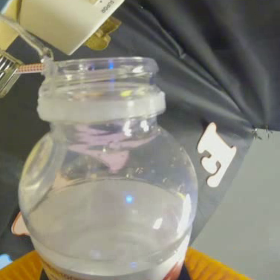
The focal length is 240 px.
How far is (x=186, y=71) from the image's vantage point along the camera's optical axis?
3.664 feet

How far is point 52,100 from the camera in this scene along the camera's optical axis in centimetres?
7.3

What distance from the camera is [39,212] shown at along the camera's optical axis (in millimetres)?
75

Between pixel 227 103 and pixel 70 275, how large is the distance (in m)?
1.39

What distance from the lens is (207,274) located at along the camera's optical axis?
0.09m

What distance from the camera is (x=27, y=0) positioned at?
322mm

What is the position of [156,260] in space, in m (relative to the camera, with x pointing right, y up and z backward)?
(0.006, -0.047, -0.074)

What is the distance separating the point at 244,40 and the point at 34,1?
0.80 meters

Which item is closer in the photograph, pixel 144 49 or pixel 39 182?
pixel 39 182

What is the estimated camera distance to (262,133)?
1542mm

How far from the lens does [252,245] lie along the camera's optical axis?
49.24 inches

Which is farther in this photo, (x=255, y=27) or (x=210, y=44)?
(x=210, y=44)

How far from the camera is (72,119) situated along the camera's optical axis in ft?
0.24

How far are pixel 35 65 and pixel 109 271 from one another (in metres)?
0.32

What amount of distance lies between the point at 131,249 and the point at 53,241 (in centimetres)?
2.7

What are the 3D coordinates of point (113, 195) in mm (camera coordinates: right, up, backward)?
(-8, -20, -74)

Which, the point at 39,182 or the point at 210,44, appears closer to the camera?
the point at 39,182
